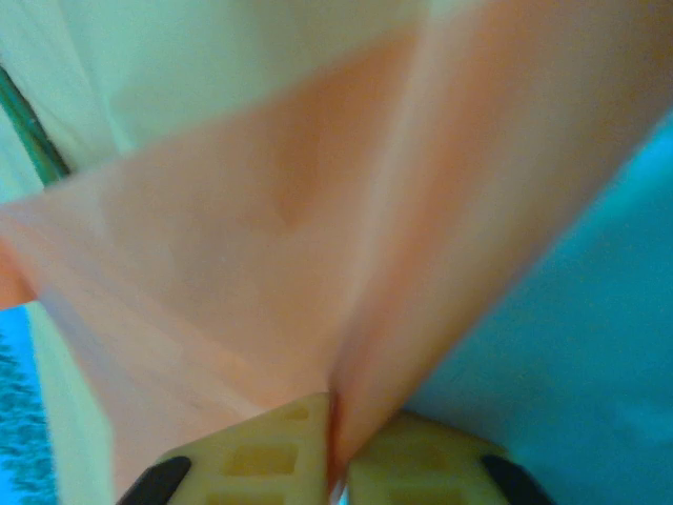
Which of these is closer to the viewer: the point at (280, 409) or the point at (192, 300)?
Answer: point at (280, 409)
Verify: the point at (390, 120) has smaller depth from the camera than the point at (66, 254). Yes or no?
Answer: yes
Depth reading at the point at (428, 163) in inches? Number only.
Answer: 3.0
Checking: how far is the point at (483, 457) from my camera right now in inches? Number only.
Answer: 2.5
